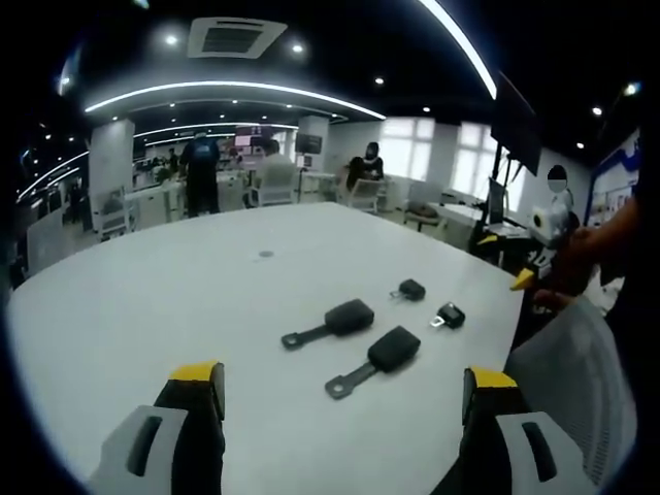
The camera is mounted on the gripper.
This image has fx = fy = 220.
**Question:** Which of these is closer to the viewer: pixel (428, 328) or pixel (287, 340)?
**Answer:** Pixel (287, 340).

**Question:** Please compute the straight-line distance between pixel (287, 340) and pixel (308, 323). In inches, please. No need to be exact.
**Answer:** About 2 in.

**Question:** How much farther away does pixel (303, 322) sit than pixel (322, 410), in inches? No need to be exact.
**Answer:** About 6 in.

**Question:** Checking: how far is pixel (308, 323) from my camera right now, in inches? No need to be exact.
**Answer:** About 14 in.

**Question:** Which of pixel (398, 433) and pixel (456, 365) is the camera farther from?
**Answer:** Pixel (456, 365).

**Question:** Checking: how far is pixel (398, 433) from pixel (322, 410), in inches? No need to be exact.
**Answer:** About 4 in.

